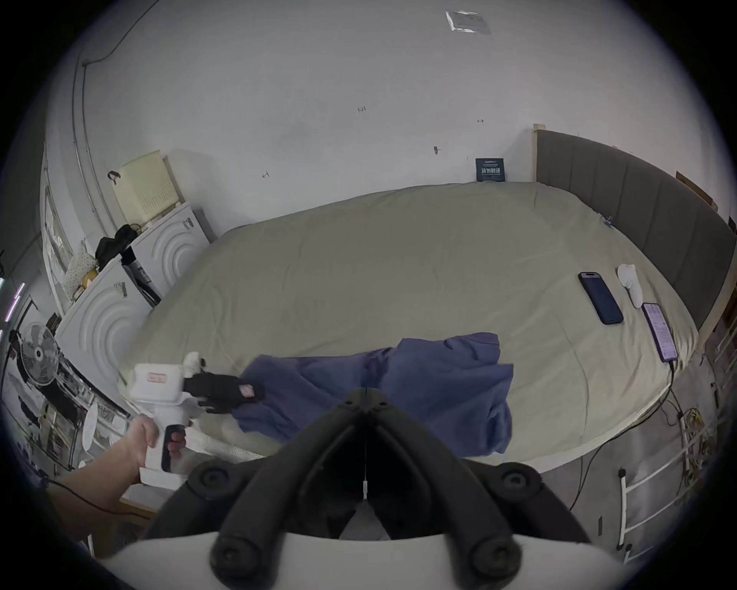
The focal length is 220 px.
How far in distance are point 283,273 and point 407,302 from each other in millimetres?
389

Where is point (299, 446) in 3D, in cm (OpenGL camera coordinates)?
(-2.3, -5.1, -6.1)

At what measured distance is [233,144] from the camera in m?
0.934

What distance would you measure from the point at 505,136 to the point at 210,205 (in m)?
1.924

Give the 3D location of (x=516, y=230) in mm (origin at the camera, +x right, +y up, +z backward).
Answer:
(439, 193, -532)

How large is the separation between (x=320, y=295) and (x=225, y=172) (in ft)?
4.098

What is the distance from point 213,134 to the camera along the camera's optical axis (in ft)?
2.847

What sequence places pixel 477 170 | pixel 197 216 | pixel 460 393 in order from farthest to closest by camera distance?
pixel 197 216 > pixel 477 170 > pixel 460 393

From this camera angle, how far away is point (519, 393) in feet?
0.791

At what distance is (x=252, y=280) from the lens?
2.062ft

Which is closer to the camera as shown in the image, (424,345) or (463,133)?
(424,345)

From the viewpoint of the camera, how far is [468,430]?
197mm

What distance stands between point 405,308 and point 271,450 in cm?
34.1

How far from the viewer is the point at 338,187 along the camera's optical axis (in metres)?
1.129

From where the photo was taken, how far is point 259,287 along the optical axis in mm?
584

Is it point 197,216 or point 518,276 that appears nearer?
point 518,276

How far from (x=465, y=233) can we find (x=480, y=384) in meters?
0.475

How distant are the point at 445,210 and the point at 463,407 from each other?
2.276ft

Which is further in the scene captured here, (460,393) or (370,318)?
(370,318)

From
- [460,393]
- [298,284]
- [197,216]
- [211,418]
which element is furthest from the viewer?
[197,216]

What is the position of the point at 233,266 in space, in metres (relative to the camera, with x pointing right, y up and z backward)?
(-0.539, 0.116, -0.758)

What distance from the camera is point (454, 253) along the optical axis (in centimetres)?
51.2

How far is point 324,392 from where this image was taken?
0.272 m
